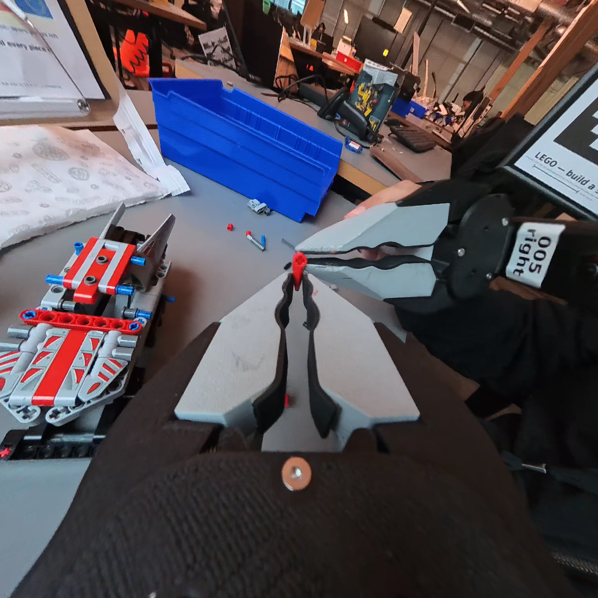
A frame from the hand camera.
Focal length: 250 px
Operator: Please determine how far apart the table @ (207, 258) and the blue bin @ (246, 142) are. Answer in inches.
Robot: Close to 7.7 inches.
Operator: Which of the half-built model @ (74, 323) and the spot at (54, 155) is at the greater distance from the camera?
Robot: The spot at (54, 155) is further.
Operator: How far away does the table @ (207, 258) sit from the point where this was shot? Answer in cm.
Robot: Close to 30.9 centimeters.
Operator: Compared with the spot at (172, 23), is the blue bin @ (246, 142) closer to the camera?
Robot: yep
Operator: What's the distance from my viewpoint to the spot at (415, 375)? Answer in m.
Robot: 0.075 meters or so.
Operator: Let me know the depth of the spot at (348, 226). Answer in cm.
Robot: Close to 14.5 centimeters.
